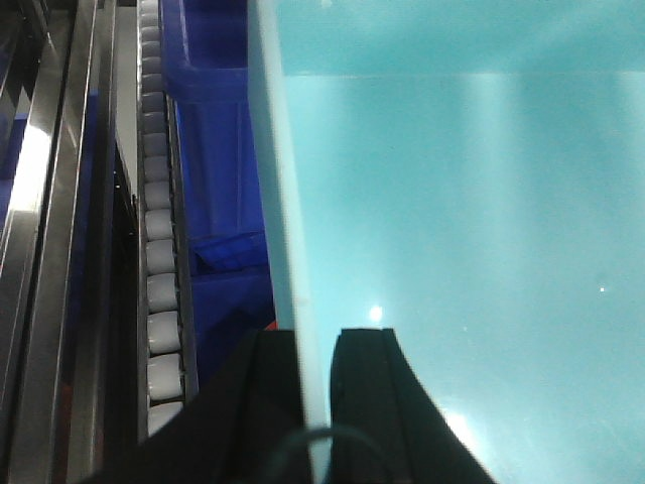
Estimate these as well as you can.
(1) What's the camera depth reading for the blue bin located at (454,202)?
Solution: 0.220 m
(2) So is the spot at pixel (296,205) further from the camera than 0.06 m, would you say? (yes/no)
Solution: yes
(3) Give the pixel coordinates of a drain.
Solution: drain not found
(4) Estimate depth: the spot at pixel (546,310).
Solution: 0.216 m
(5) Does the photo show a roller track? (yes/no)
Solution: yes
